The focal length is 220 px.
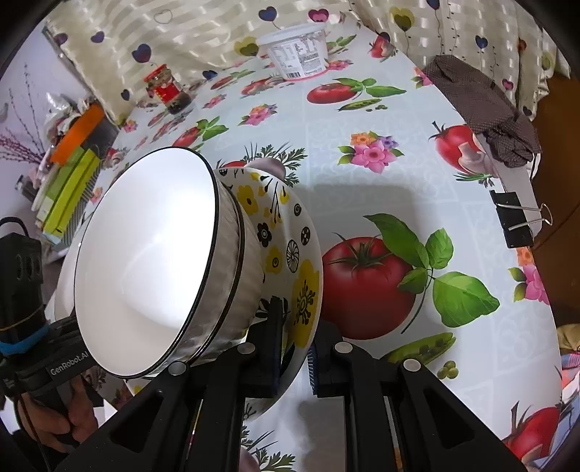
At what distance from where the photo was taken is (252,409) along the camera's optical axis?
8.0 cm

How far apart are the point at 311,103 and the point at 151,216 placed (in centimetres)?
23.2

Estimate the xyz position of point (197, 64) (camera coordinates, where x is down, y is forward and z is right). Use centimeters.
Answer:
(-51.5, 43.4, -26.1)

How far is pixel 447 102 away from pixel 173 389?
1.033 feet

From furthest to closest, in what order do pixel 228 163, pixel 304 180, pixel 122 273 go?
1. pixel 228 163
2. pixel 304 180
3. pixel 122 273

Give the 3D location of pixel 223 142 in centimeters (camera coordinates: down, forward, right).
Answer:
(-13.7, 26.3, -8.7)

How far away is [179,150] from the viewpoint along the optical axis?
94 millimetres

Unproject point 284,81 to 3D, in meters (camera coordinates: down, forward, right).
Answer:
(-0.282, 0.306, -0.009)

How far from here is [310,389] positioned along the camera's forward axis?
0.115m

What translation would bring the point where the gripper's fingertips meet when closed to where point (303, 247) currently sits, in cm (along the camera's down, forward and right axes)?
(-3.6, -2.1, 0.6)

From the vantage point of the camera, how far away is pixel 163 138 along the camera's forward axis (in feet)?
1.221

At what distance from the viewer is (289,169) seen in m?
0.198

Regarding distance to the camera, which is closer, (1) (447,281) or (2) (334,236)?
(1) (447,281)

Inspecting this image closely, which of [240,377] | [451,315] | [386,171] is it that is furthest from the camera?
[386,171]

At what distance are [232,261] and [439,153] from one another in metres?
0.192

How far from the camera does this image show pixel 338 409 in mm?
104

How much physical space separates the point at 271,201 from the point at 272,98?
24.9 cm

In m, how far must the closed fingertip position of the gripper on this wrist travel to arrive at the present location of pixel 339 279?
0.036

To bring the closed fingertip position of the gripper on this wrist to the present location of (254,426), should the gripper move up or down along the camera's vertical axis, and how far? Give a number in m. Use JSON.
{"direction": "down", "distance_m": 0.083}

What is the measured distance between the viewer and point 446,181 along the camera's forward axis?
0.463 feet

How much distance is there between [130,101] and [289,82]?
1.963ft

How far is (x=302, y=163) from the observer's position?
0.197 metres

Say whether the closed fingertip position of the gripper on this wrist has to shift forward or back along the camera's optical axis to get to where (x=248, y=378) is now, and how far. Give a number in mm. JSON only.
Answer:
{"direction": "back", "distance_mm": 64}

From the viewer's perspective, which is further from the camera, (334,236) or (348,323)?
(334,236)

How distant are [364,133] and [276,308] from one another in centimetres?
18.2

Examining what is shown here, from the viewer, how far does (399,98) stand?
19.8 centimetres

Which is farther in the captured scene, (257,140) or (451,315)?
(257,140)
